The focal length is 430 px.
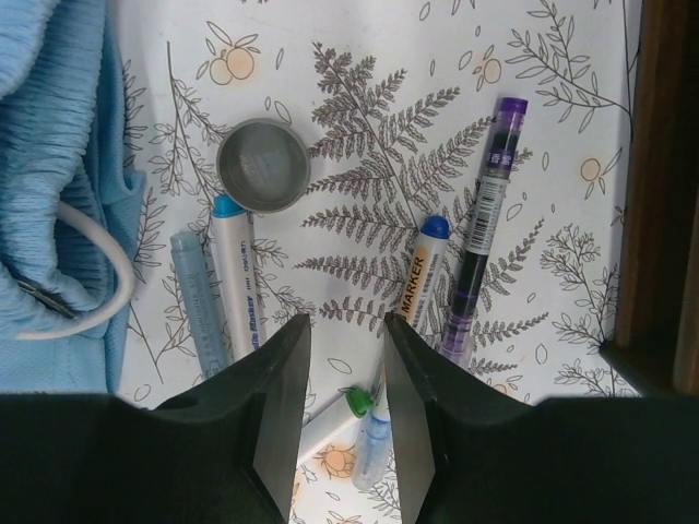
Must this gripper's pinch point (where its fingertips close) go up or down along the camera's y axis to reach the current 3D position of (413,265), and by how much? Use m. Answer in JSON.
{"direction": "up", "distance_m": 0.020}

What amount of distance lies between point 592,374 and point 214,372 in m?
0.17

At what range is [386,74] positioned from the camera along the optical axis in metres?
0.15

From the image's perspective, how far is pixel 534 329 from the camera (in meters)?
0.19

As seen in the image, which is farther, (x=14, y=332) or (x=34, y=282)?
(x=14, y=332)

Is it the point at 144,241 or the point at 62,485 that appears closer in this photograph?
the point at 62,485

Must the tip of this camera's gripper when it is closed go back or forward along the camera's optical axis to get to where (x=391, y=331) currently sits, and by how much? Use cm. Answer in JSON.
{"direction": "back", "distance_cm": 2.4}

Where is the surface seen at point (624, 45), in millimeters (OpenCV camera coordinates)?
(100, -80, 154)

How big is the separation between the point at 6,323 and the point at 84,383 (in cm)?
5.2

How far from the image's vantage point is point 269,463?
0.08m

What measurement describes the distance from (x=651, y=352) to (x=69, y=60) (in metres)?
0.23

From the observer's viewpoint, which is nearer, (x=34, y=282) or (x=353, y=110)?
(x=34, y=282)

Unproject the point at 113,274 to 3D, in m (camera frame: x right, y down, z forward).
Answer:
(-0.093, 0.003, 0.167)

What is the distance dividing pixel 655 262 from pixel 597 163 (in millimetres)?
45

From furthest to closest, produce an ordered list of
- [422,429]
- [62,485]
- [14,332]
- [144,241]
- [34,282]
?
[144,241]
[14,332]
[34,282]
[422,429]
[62,485]

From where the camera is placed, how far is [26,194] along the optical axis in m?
0.12

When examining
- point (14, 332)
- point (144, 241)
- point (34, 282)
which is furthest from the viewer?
point (144, 241)

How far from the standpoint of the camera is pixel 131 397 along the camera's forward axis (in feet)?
0.64

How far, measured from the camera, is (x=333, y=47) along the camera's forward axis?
151mm

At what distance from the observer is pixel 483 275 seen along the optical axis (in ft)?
0.57

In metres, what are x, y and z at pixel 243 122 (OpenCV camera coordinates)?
(-0.036, -0.048, 0.143)

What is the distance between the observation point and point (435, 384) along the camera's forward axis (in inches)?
3.31

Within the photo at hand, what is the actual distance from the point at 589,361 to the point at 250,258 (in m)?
0.16

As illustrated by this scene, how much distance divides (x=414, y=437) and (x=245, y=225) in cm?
11.1

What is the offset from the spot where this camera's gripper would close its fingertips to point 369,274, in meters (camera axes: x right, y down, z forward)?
(0.010, -0.016, 0.030)

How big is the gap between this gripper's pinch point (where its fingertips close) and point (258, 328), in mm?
48

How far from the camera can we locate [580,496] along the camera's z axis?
3.0 cm
